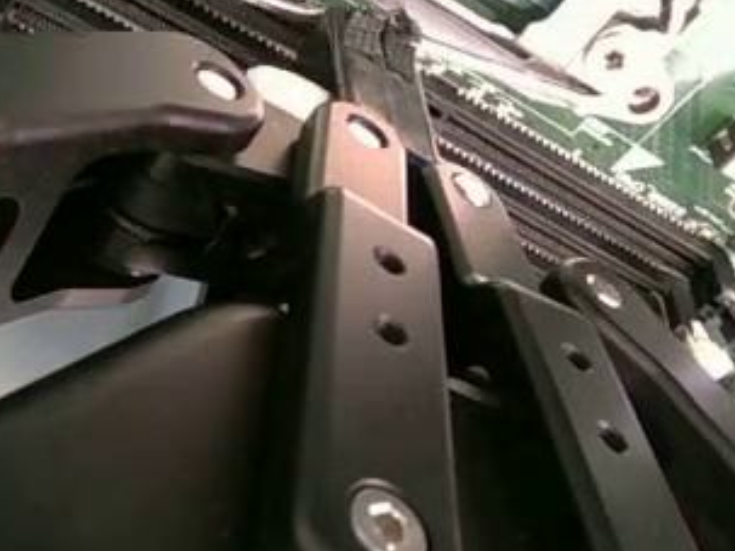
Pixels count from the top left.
[INFO] estimated depth of the surface at (40, 163): 93 millimetres
[INFO] the surface at (246, 433) depth value: 80 millimetres
[INFO] nearer of the surface at (309, 260) and the surface at (103, 10): the surface at (309, 260)
[INFO] the surface at (110, 532) distance from viewpoint: 65 millimetres
[INFO] 3D distance between the surface at (309, 260) and the surface at (40, 163): 28 millimetres
[INFO] the surface at (522, 81) vs the surface at (673, 430) depth delta: 47 millimetres
[INFO] est. distance the surface at (522, 81) to the surface at (673, 430): 71 millimetres
